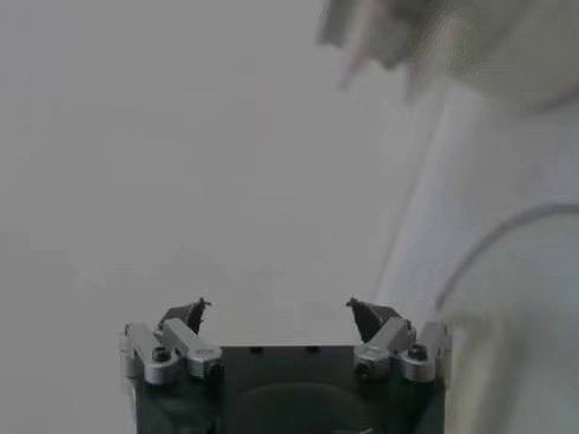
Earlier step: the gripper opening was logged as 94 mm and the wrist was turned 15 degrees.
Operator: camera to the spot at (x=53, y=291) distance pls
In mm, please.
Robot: 628 mm
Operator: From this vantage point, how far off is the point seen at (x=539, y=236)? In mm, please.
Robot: 321 mm
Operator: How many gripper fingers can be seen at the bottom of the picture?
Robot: Two gripper fingers can be seen.
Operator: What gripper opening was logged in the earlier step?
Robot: The gripper opening was logged as 94 mm.
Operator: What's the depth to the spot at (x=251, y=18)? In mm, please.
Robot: 625 mm
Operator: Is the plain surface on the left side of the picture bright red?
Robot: No, it is a plain grey.
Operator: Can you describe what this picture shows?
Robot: A black gripper with two metal-linked fingers is at the bottom, in front of a plain grey surface, with blurry pale shapes and a curved grey line on the right.
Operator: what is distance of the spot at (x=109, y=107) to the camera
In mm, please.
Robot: 618 mm
